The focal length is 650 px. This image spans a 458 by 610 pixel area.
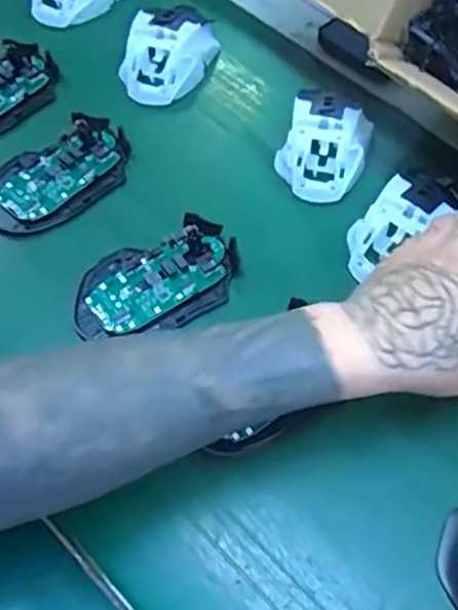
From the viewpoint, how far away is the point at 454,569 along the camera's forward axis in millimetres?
344

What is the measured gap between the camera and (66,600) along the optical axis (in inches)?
14.19

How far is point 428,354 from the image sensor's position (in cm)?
33.1

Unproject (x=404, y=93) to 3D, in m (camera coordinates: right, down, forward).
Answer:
(0.151, -0.180, 0.546)

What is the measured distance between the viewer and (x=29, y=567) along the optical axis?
0.365 metres

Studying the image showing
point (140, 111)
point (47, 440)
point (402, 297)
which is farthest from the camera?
point (140, 111)

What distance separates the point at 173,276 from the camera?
0.452m

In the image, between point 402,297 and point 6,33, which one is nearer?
point 402,297

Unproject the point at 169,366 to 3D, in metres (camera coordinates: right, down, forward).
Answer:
(-0.027, 0.029, 0.320)

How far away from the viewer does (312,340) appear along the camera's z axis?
1.066 ft

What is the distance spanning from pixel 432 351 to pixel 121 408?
159 mm

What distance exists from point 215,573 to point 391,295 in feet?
0.590

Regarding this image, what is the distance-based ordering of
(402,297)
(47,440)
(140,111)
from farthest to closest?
1. (140,111)
2. (402,297)
3. (47,440)

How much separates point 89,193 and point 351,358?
0.866 feet

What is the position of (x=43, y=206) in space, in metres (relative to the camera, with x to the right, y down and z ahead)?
(-0.131, -0.070, 0.487)

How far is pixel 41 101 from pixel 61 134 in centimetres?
6.1

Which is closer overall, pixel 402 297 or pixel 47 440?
pixel 47 440

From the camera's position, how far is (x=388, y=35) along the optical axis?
0.416 metres

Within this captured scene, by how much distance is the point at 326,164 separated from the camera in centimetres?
49.4

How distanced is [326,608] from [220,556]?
0.209 feet

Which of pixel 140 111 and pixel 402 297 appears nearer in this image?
pixel 402 297

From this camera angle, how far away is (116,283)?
1.471 feet

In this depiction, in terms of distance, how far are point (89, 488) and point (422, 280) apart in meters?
0.200
